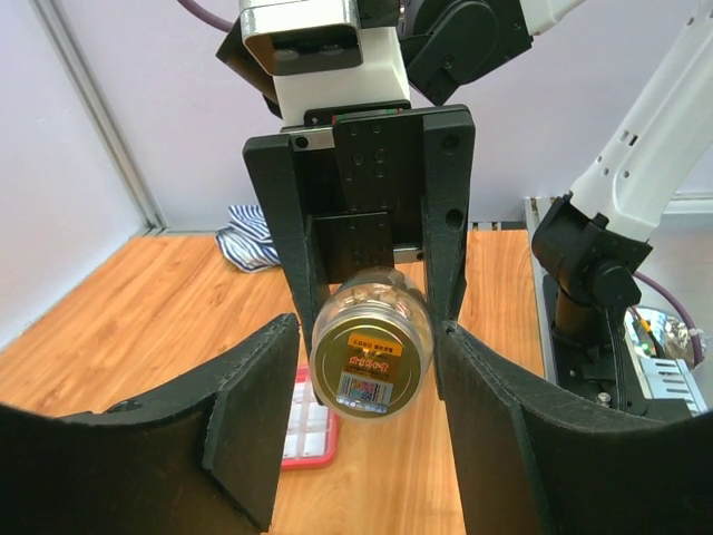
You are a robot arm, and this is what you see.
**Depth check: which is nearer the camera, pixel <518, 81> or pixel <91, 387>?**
Pixel <91, 387>.

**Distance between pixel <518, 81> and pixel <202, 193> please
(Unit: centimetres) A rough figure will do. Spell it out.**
Sixty centimetres.

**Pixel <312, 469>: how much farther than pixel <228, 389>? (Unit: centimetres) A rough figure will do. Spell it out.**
Thirty centimetres.

